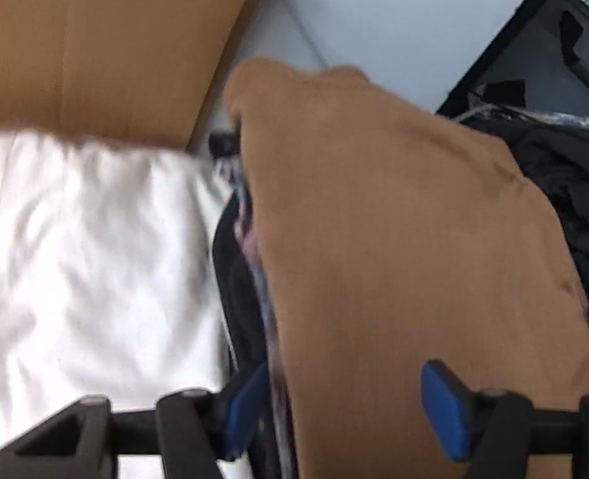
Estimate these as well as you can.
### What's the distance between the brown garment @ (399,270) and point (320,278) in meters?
approx. 0.043 meters

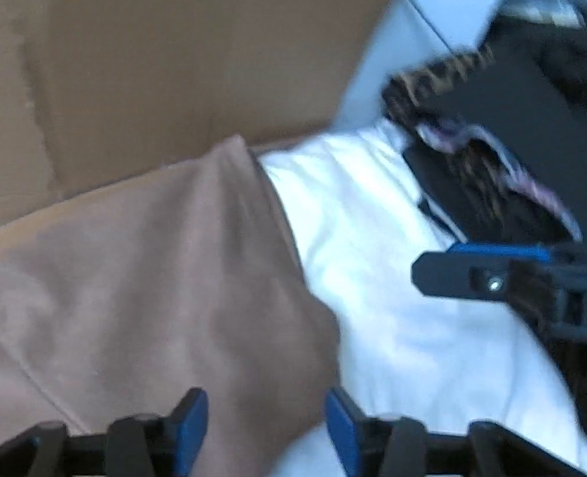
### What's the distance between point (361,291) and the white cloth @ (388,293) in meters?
approx. 0.018 meters

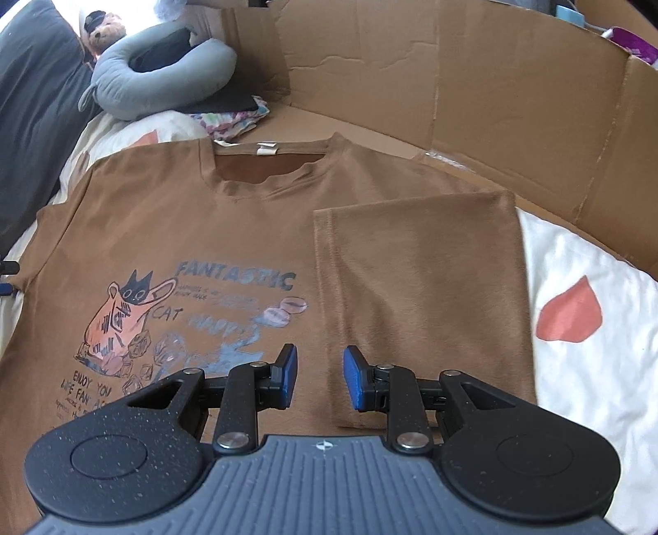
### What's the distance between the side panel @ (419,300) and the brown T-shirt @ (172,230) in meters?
approx. 0.252 meters

